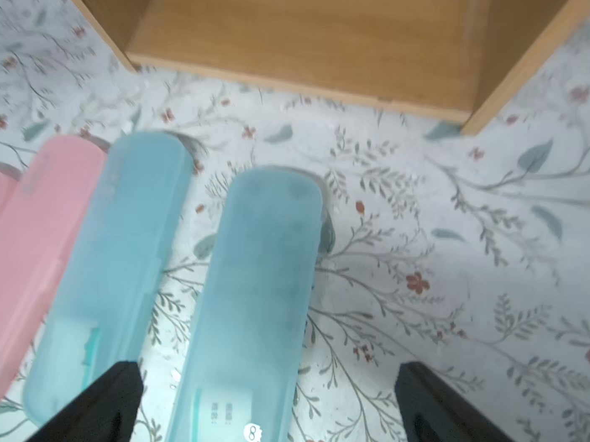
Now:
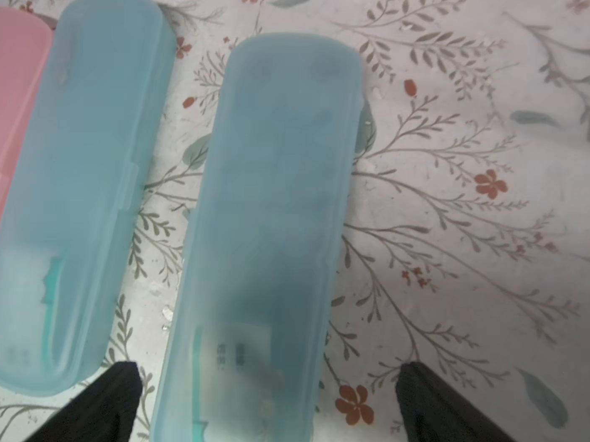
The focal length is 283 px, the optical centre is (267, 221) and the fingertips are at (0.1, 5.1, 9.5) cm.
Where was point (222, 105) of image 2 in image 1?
[224, 216]
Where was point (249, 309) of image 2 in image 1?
[237, 376]
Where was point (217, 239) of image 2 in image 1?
[216, 318]
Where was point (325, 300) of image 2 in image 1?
[295, 368]
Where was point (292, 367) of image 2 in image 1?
[268, 423]
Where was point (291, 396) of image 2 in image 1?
out of view
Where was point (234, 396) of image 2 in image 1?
out of view
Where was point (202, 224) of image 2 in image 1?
[206, 305]
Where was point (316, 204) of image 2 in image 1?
[289, 292]
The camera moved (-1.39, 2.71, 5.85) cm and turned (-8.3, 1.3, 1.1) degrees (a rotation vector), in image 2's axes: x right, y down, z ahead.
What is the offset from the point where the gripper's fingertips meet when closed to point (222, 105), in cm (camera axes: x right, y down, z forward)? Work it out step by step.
Match in image 1: (224, 216)
Lens distortion: small, but non-square pixels can throw off triangulation
Estimated depth ≈ 16.7 cm
Right of the camera ≈ -2.7 cm
Down from the camera ≈ -6.4 cm
Offset = (right, down, depth) − fingertips = (-2.7, -6.4, 16.7) − (0.1, 5.1, 9.5) = (-2.8, -11.5, 7.2) cm
Between the fingers? no
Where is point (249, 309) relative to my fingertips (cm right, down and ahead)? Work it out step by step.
Match in image 1: (237, 376)
Lens distortion: small, but non-square pixels can throw off triangulation
Estimated depth ≈ 13.9 cm
Right of the camera ≈ -0.9 cm
Down from the camera ≈ 4.1 cm
Offset = (right, down, depth) − fingertips = (-0.9, 4.1, 13.9) − (0.1, 5.1, 9.5) = (-1.0, -1.0, 4.4) cm
Between the fingers? no
